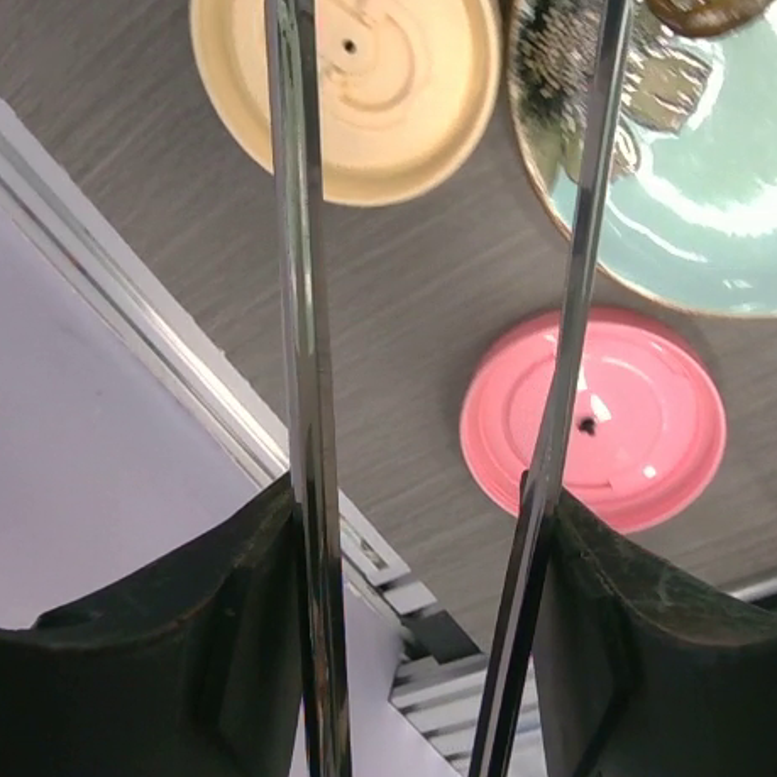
Question: which side of the image does the pink lid at (x=649, y=424) need to move toward to line up with the gripper?
Answer: left

Question: The tan disc at (x=408, y=34) is fixed in place; which horizontal direction should the pink lid at (x=649, y=424) be shifted to reach it?
Answer: left

Question: Picture-wise, is the pink lid at (x=649, y=424) up or down from the tan disc at (x=408, y=34)?
Answer: down

